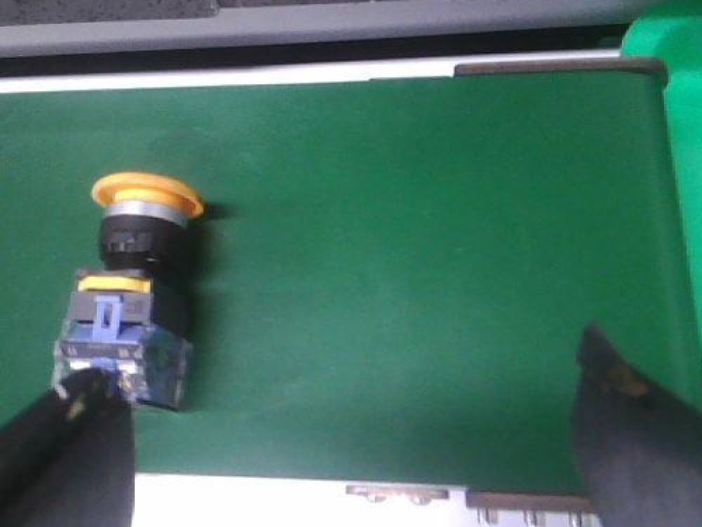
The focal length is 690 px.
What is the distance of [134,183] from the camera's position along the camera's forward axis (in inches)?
9.17

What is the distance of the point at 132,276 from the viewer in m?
0.225

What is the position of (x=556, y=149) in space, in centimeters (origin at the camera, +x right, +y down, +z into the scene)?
(7.5, -4.2, 25.4)

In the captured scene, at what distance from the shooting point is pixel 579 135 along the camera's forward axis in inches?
10.02

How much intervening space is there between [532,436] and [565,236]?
6.9cm

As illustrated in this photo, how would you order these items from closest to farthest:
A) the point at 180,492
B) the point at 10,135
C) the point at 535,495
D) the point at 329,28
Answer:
the point at 535,495
the point at 180,492
the point at 10,135
the point at 329,28

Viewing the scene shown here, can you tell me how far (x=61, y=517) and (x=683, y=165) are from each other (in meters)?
0.305

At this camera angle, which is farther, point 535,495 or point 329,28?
point 329,28

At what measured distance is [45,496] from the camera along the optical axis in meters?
0.089

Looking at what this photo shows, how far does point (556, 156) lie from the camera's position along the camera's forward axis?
0.253m

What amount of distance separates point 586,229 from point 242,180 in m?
0.127

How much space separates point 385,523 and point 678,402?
6.32 inches

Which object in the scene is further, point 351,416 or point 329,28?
point 329,28

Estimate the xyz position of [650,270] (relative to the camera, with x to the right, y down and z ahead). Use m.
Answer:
(0.101, 0.002, 0.239)

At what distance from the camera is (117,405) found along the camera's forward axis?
0.369 ft

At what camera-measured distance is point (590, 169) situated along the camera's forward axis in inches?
9.88

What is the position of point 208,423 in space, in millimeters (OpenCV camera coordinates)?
(-49, 54, 238)

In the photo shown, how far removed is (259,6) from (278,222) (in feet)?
0.353

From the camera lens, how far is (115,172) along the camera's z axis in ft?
0.877

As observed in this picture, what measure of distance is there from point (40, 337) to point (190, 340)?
0.057m

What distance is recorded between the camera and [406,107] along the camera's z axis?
0.264 meters

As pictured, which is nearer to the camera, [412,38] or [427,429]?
[427,429]

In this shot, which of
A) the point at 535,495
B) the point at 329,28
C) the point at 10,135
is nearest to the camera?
the point at 535,495
